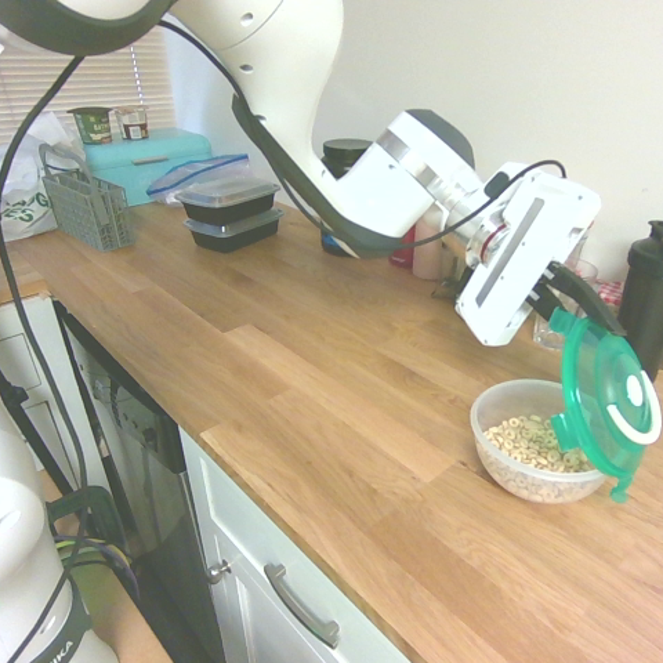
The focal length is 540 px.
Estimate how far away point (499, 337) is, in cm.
61.9
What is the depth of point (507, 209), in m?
0.578
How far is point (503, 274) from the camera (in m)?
0.600
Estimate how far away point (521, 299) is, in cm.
58.7
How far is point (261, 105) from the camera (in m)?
0.444
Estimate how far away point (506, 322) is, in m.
0.604
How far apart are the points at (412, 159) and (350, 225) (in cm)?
9.5
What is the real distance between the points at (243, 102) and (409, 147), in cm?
18.5
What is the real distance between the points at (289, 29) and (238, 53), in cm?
4.3
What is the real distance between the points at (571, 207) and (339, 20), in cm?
27.7
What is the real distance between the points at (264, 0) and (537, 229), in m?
0.336
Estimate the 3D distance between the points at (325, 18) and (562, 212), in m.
0.287
